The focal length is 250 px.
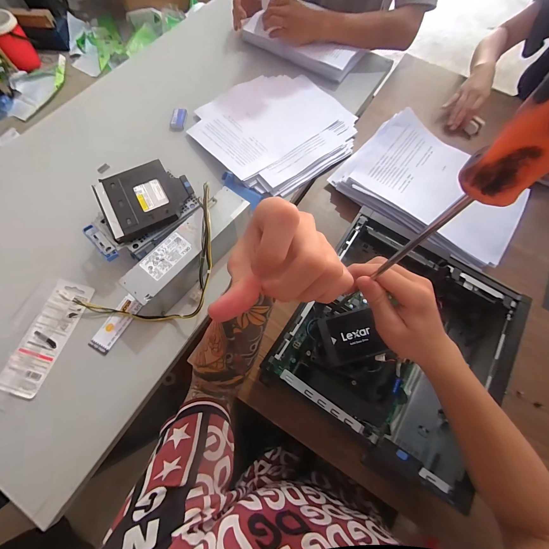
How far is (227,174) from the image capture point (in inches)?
20.08

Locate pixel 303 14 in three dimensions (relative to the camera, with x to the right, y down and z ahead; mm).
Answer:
(72, -648, 634)

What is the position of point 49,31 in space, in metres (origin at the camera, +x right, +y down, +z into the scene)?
(-1.618, -1.744, 1.826)

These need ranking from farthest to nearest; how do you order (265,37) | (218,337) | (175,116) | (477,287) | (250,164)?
(265,37), (175,116), (250,164), (477,287), (218,337)

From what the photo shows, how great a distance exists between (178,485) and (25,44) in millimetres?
2806

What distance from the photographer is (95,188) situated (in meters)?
0.462

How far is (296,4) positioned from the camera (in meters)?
0.626

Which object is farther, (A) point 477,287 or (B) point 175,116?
(B) point 175,116

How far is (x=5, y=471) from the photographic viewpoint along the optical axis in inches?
14.15

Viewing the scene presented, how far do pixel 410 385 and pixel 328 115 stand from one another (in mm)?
610

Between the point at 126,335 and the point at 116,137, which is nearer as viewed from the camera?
the point at 126,335

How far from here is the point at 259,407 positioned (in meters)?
0.414

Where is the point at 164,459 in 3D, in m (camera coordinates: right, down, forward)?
(-0.112, 0.189, 0.259)

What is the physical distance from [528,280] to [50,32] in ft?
10.014

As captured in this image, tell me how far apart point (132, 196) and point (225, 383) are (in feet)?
1.192

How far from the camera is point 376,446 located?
314 millimetres

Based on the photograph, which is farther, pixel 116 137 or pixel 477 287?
pixel 116 137

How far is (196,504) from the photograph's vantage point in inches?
8.85

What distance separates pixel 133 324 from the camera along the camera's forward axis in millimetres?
435

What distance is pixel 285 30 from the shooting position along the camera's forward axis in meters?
0.659

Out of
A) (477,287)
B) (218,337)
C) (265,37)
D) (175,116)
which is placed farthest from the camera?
(265,37)

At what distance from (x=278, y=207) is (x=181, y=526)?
261mm

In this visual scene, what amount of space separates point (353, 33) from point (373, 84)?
0.130m
